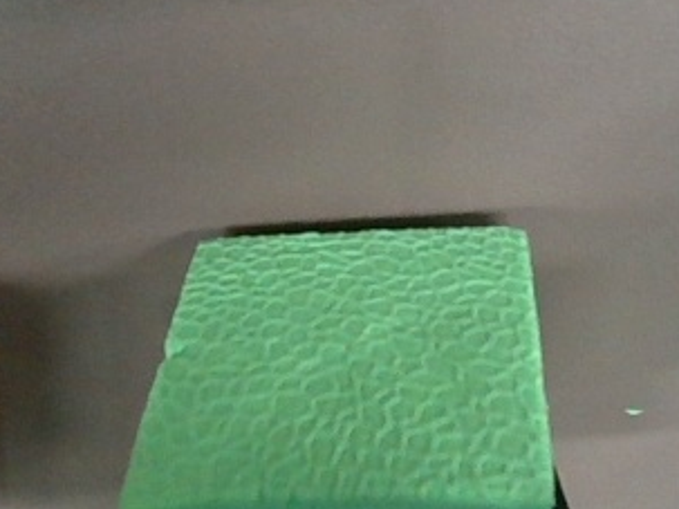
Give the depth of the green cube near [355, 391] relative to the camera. 12.7 centimetres
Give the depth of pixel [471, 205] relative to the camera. 16.1 centimetres
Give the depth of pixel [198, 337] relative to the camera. 13.8 centimetres
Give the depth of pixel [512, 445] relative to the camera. 11.8 centimetres
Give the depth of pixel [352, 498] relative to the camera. 11.4 centimetres
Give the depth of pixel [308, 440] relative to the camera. 12.1 centimetres
